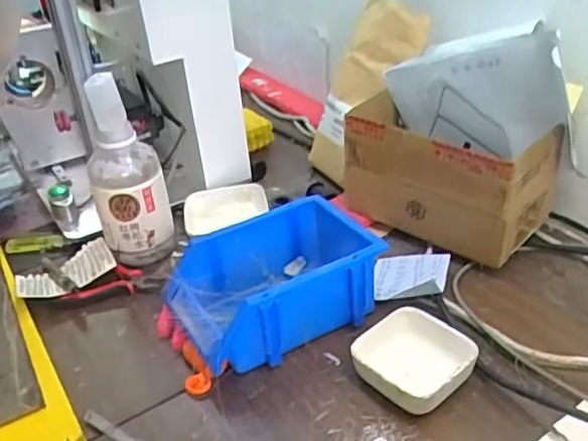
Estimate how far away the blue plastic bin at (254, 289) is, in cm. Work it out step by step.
Endpoints: (179, 323), (386, 244)
Actual span ≈ 21.3 cm
Span in pixels = √((386 − 179)² + (323 − 244)²) = 222 px
Focal length ≈ 600 px
Depth = focal length × actual span ÷ span in pixels = 600 × 21.3 ÷ 222 = 57.6 cm
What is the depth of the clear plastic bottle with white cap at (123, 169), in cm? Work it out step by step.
Endpoints: (102, 72), (145, 266)
Actual span ≈ 21.4 cm
Span in pixels = √((145 − 102)² + (266 − 72)²) = 199 px
Depth = focal length × actual span ÷ span in pixels = 600 × 21.4 ÷ 199 = 64.5 cm
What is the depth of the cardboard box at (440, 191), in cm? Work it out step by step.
Endpoints: (345, 184), (552, 199)
Actual span ≈ 22.9 cm
Span in pixels = √((552 − 345)² + (199 − 184)²) = 208 px
Depth = focal length × actual span ÷ span in pixels = 600 × 22.9 ÷ 208 = 66.1 cm
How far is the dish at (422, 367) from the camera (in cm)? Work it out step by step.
Endpoints: (371, 326), (456, 390)
Actual span ≈ 9.0 cm
Span in pixels = √((456 − 371)² + (390 − 326)²) = 106 px
Depth = focal length × actual span ÷ span in pixels = 600 × 9.0 ÷ 106 = 50.9 cm
